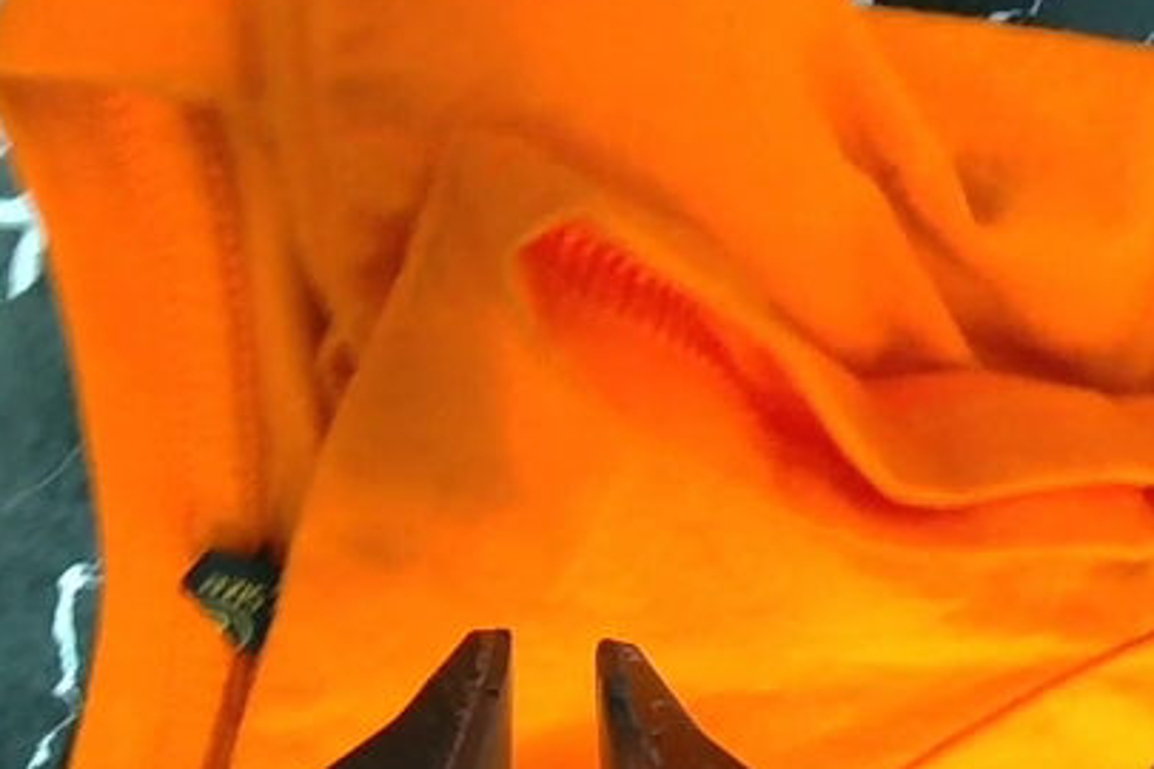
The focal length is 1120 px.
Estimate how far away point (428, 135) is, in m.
0.130
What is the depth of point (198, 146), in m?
0.129
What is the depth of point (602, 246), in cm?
13.9
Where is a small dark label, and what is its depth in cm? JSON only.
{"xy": [237, 585], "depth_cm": 15.4}
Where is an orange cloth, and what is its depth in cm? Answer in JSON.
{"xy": [984, 391], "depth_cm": 17.2}
